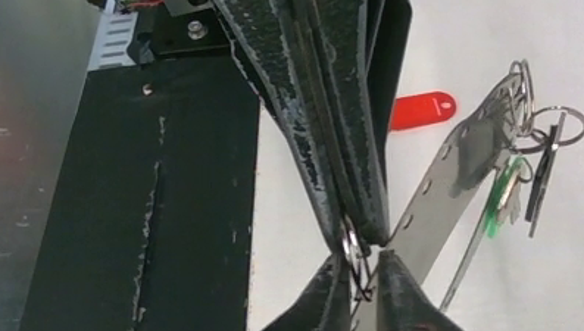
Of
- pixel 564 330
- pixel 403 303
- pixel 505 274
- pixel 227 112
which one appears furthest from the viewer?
pixel 227 112

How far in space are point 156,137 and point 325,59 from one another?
0.300 m

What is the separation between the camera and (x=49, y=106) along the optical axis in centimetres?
45.7

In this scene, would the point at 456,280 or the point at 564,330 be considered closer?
the point at 564,330

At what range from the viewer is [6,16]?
0.522 metres

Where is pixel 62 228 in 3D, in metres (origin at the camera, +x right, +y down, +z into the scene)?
(-0.134, 0.038, 0.394)

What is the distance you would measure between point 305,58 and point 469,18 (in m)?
0.322

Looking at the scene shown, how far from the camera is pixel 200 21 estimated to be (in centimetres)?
46.5

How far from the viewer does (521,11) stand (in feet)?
1.378

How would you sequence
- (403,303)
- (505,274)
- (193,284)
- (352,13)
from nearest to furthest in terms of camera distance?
(403,303), (352,13), (505,274), (193,284)

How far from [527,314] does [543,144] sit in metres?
0.103

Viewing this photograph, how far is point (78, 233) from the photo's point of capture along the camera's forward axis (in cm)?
39.0

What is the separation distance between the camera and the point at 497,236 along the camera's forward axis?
331 millimetres

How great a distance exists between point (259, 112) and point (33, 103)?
0.535 ft

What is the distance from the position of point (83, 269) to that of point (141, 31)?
0.612 ft

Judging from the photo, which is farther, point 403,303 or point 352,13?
point 352,13

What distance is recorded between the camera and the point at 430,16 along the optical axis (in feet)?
1.421

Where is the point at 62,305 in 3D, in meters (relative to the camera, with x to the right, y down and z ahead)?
(-0.125, 0.078, 0.365)

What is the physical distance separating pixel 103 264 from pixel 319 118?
0.269 metres

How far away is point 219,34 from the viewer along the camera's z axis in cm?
45.5

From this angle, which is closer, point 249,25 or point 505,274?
point 249,25

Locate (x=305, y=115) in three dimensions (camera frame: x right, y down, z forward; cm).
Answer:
(0.3, -1.1, 13.7)

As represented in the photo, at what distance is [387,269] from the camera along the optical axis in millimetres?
129
